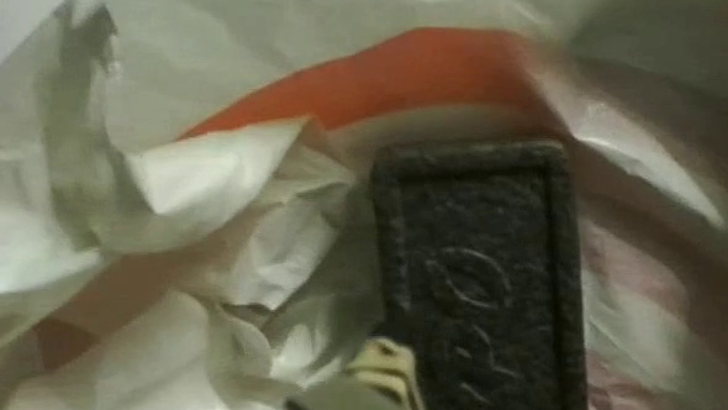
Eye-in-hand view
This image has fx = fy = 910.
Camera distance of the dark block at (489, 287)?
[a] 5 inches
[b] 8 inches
[b] 8 inches
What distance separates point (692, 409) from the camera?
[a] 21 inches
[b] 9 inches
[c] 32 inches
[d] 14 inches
[b] 9 inches
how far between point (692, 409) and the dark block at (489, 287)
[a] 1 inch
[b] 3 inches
[b] 3 inches
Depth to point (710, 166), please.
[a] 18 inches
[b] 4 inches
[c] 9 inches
[c] 9 inches
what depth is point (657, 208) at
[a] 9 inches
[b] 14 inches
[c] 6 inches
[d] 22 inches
[a] 9 inches
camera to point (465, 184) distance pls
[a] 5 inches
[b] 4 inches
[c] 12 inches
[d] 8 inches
[d] 8 inches
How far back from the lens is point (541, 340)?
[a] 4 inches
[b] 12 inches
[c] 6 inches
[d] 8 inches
[d] 8 inches
